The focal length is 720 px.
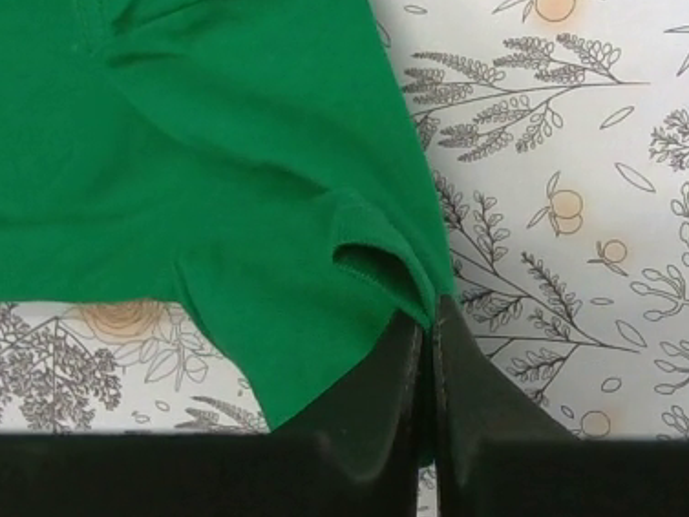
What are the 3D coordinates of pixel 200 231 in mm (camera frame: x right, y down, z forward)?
(-47, -9, 243)

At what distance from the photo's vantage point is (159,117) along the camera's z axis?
231 mm

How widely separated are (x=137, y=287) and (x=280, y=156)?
0.249ft

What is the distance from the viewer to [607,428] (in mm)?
217

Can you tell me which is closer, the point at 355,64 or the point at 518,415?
the point at 518,415

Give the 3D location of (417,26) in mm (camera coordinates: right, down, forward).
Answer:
(23, -72, 218)

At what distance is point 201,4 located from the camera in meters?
0.224

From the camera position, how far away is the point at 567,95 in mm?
206

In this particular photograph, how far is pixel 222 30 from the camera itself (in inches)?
8.79

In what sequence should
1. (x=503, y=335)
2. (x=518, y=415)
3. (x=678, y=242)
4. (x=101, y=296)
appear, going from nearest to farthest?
(x=518, y=415), (x=678, y=242), (x=503, y=335), (x=101, y=296)

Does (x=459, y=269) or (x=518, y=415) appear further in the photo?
(x=459, y=269)

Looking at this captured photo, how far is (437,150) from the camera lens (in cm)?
22.2

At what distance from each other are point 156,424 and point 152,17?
0.468 feet

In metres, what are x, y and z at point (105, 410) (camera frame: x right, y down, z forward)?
(-0.087, 0.056, 0.280)

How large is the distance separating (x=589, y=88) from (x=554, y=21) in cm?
2.3

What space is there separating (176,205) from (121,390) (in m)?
0.077

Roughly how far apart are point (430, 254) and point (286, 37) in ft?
0.261

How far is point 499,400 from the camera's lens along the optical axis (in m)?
0.091

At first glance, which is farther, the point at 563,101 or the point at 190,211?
the point at 190,211

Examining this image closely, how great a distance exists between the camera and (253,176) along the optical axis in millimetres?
232

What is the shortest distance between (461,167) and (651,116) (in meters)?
0.059

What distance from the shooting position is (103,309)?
0.273 meters

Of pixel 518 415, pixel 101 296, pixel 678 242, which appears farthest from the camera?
pixel 101 296
